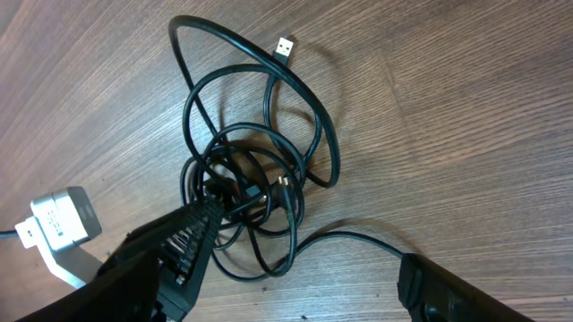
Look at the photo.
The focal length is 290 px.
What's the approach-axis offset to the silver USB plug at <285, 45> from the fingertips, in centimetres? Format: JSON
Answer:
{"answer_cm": 19.2}
